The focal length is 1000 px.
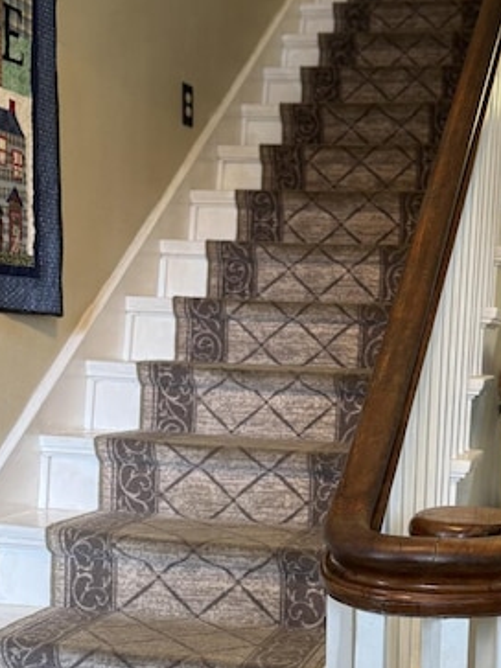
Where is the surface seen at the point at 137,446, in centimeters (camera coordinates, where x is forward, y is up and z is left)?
(241, -27, 27)

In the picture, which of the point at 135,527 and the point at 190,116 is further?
the point at 190,116

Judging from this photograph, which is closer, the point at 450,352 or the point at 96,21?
the point at 450,352

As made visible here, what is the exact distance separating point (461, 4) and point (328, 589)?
136 inches

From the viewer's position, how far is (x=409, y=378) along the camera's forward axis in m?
1.36

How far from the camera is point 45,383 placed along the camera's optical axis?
2.52 meters

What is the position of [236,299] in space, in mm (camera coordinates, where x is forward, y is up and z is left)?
(2873, 94, 35)

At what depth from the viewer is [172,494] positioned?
240 cm

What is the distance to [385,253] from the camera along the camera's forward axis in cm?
287

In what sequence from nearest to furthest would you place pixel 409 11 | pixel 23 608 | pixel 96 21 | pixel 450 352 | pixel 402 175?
pixel 450 352 < pixel 23 608 < pixel 96 21 < pixel 402 175 < pixel 409 11

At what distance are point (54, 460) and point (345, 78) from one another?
199 centimetres

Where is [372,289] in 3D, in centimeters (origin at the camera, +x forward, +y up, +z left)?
(283, 12, -35)

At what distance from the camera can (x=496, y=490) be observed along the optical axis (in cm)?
330

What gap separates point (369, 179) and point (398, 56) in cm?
77

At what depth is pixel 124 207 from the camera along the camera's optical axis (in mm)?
2881

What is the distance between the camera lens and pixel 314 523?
2.28 metres

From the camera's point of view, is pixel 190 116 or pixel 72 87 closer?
pixel 72 87

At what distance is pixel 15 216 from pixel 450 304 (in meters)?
1.04

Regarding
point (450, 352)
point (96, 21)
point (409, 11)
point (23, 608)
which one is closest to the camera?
point (450, 352)

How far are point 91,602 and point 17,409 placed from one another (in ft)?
1.68

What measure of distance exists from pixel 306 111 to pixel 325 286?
92 cm

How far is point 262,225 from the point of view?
3.13 m

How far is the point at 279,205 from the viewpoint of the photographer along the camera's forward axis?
313 cm
